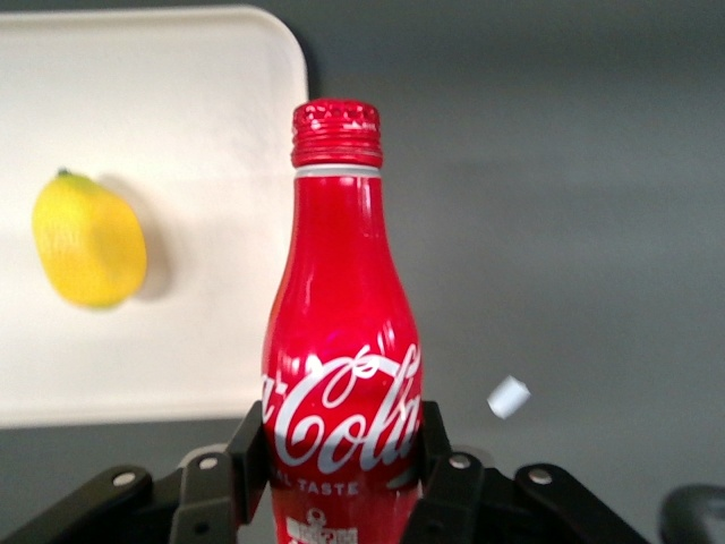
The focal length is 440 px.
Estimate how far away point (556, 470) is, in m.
0.099
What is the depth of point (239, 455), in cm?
11.4
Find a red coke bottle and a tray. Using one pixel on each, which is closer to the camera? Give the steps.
Red coke bottle: at (341, 365), depth ≈ 11.6 cm
Tray: at (167, 104), depth ≈ 27.4 cm
Comparison: 11.6 < 27.4
Closer: red coke bottle
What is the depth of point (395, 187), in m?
0.292
